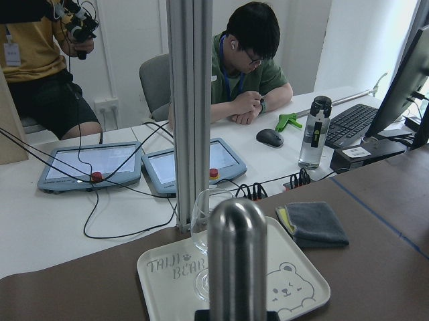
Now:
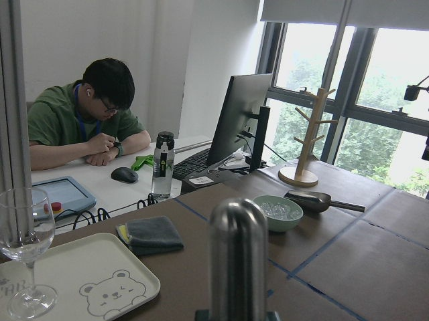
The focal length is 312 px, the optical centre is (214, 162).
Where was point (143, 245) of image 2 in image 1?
[307, 237]
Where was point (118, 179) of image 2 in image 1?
[264, 142]
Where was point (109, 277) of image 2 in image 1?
[276, 269]
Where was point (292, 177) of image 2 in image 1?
out of view
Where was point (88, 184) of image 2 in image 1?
[235, 146]
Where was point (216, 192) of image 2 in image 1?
[378, 174]
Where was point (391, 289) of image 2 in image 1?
out of view
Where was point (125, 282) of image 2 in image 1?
[292, 278]
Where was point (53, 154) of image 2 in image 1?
hidden
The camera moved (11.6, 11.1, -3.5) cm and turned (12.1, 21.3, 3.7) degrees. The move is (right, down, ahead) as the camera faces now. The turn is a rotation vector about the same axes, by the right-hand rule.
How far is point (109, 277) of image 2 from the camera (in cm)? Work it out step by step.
Match in image 1: (276, 269)
Lens distortion: small
With the camera's turn undone = (276, 269) rotated by (-12.1, -21.3, -3.7) degrees = (168, 348)
Disparity in y = 348 - 277 = 71 px
Pixels from centre = 348 - 162 = 186 px
Depth = (focal length * move down - pixels from centre * move ahead) / disparity = (312 * 11.1 - 186 * (-3.5)) / 71 = (3463.2 - (-651)) / 71 = 4114.2 / 71 = 57.9 cm
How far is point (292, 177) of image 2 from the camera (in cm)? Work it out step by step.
Match in image 1: out of view, so can't triangulate
Estimated depth: about 116.7 cm
